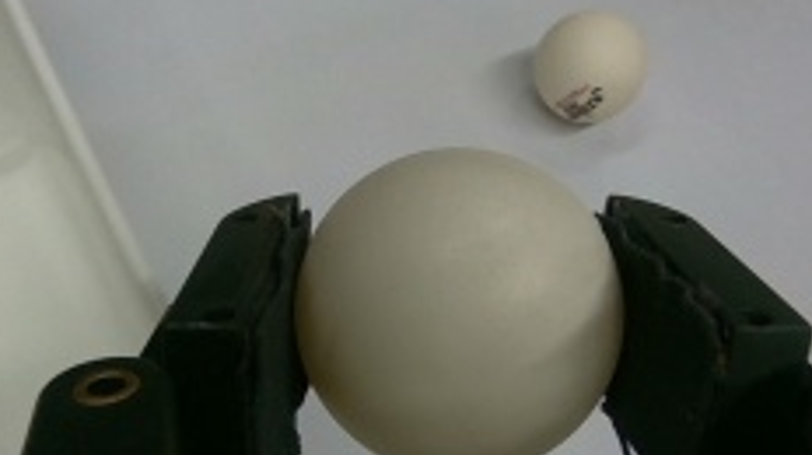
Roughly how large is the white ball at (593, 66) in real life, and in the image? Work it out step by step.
Real size ≈ 3.9 cm
Opposite edges: (533, 66), (645, 66)
Size in pixels = 645 - 533 = 112 px
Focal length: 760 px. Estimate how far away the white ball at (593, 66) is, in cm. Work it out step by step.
Depth = focal length * real size / size in pixels = 760 * 3.9 / 112 = 26.5 cm
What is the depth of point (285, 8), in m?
0.30
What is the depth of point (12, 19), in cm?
16.0
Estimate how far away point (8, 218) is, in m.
0.24
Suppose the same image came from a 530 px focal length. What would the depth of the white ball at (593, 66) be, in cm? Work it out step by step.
Depth = focal length * real size / size in pixels = 530 * 3.9 / 112 = 18.5 cm
